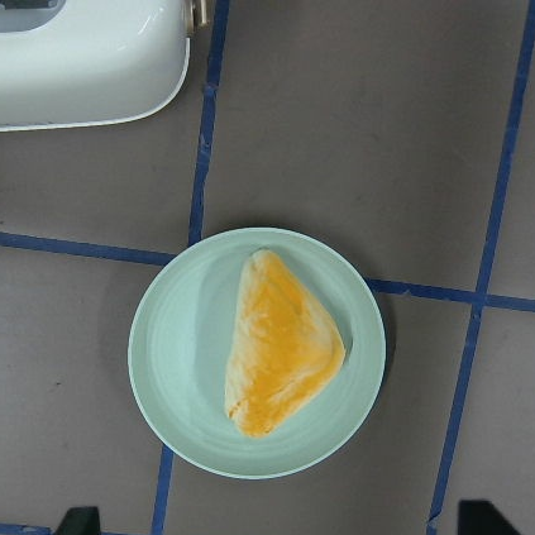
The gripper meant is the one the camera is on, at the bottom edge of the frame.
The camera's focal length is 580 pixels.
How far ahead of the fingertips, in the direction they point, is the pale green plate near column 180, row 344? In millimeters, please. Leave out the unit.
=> 304
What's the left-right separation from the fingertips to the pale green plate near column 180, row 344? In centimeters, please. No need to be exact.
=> 5 to the left
